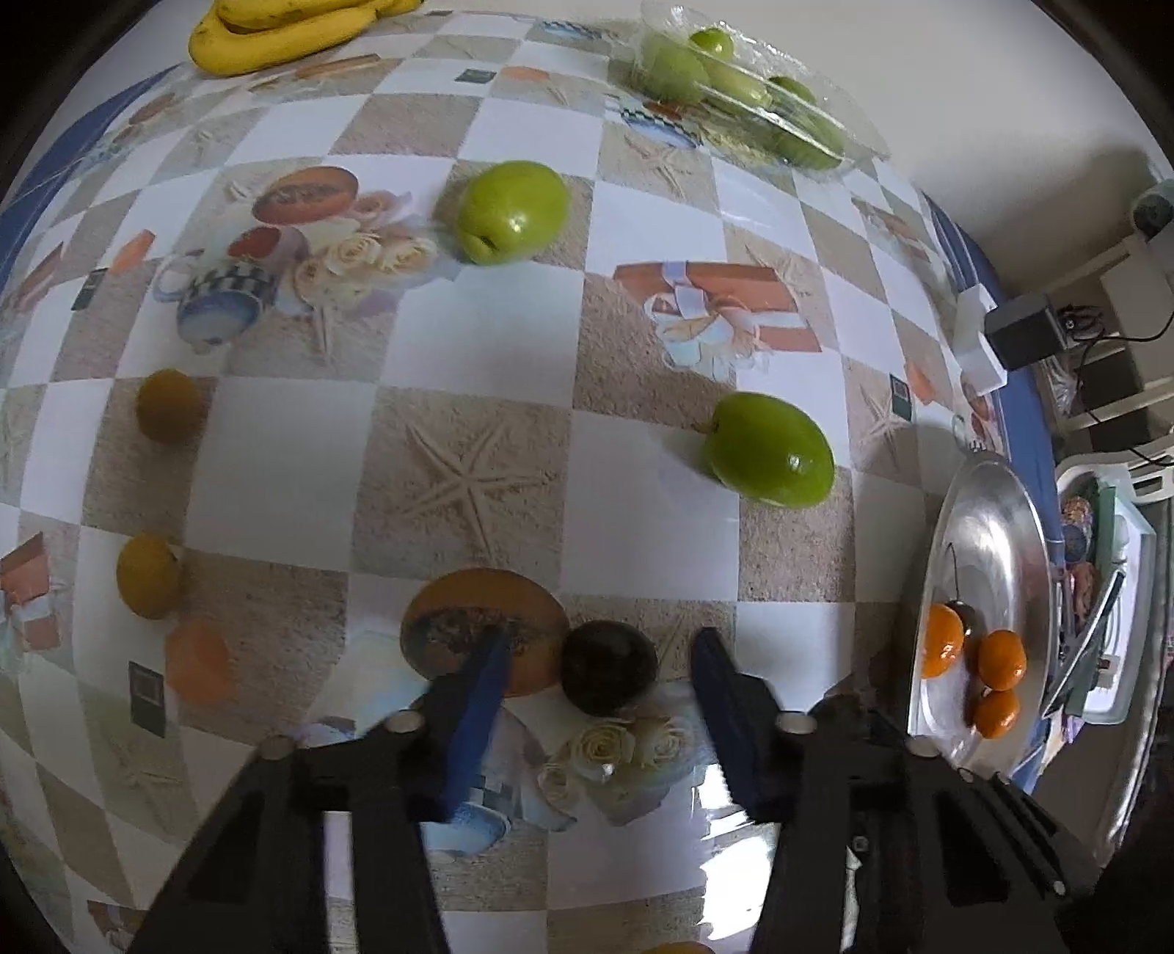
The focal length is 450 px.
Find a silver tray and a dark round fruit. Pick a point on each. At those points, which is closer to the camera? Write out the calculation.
Silver tray: at (980, 501), depth ≈ 21.1 cm
Dark round fruit: at (609, 660), depth ≈ 12.1 cm
Depths: 12.1 < 21.1
Answer: dark round fruit
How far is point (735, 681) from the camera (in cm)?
9.3
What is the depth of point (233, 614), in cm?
10.8
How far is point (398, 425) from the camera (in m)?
0.13
